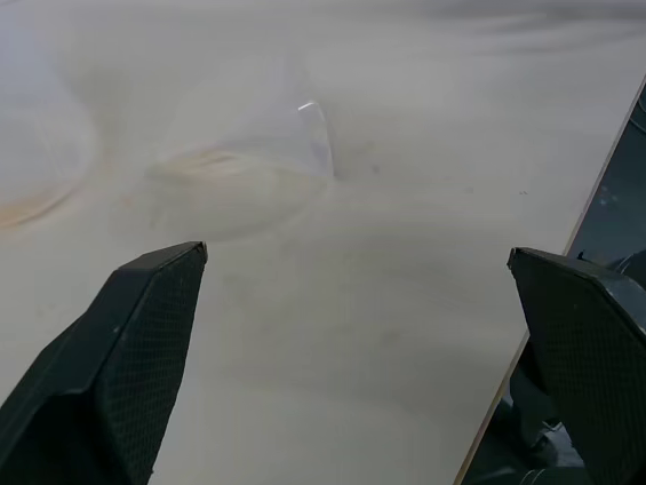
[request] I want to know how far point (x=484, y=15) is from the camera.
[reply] It's 30.3 centimetres away.
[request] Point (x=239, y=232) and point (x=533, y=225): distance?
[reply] I'd say 11.8 centimetres.
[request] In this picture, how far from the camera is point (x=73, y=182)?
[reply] Maybe 19.3 centimetres.
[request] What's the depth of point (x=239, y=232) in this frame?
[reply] It's about 17.6 centimetres away.
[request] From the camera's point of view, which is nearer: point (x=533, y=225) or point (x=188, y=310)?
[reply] Point (x=188, y=310).
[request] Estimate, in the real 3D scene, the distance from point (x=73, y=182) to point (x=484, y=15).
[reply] About 27.6 centimetres.
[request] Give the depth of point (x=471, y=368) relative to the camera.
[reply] 13.8 centimetres or so.
